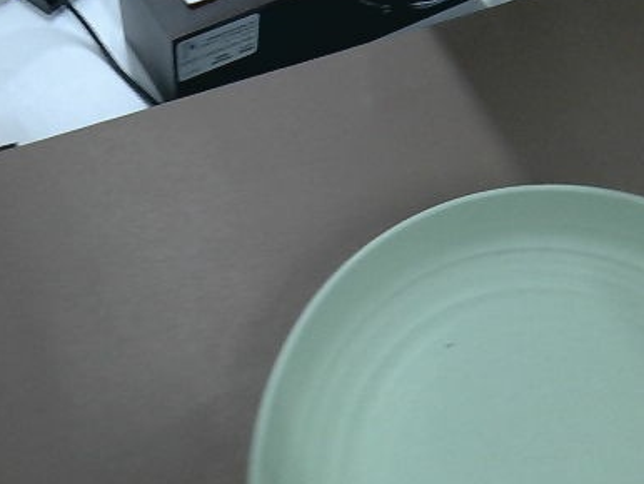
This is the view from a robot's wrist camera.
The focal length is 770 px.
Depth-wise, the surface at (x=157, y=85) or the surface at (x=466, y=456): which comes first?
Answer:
surface at (x=466, y=456)
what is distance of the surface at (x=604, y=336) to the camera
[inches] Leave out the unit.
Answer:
12.1
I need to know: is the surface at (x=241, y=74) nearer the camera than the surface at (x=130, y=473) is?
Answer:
no
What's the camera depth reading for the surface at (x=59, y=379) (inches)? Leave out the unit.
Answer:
11.0
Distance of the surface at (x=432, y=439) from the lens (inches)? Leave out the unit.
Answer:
10.9
